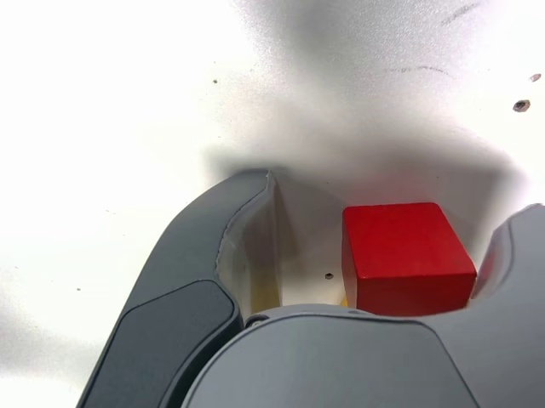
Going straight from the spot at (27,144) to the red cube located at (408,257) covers 6 inches.
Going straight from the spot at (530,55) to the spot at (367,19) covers 2 inches.
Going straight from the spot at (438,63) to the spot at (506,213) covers 3 inches.
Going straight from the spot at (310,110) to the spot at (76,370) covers 10 inches.
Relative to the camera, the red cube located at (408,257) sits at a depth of 5 inches.
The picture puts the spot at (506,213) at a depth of 6 inches.
